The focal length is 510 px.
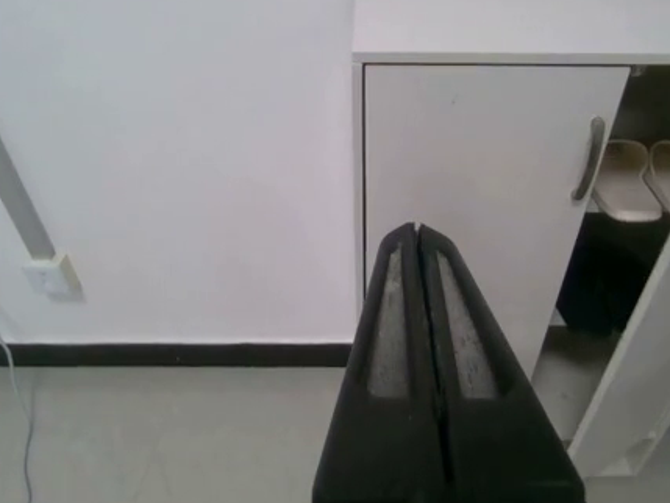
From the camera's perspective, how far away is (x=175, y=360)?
1.051 meters

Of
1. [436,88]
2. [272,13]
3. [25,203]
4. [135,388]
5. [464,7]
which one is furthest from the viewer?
[135,388]

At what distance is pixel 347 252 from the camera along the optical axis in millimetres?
875

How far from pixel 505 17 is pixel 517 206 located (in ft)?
0.603

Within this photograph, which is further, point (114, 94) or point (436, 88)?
point (114, 94)

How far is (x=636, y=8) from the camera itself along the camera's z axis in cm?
52.3

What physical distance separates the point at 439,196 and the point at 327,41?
29.7 cm

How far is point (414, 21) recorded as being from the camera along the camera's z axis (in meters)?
0.485

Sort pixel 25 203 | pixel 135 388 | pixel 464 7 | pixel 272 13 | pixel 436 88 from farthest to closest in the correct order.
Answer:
pixel 135 388
pixel 25 203
pixel 272 13
pixel 464 7
pixel 436 88

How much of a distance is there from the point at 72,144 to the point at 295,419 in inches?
23.22

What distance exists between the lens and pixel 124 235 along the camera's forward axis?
2.866 feet

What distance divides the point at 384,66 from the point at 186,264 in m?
0.603

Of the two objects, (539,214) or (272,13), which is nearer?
(539,214)

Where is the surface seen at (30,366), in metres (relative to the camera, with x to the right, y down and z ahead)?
(-0.616, 0.234, 1.086)

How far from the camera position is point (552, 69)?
416 mm

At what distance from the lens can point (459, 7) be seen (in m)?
0.530

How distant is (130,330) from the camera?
1017 millimetres

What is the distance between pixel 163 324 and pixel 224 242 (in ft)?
0.797

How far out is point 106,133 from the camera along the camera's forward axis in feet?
2.500

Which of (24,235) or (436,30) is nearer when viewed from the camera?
(436,30)

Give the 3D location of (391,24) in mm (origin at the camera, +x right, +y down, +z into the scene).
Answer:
(52, -209, 474)

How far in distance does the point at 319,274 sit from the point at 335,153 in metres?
0.237

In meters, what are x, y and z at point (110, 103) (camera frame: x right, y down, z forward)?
(-0.307, -0.202, 0.735)
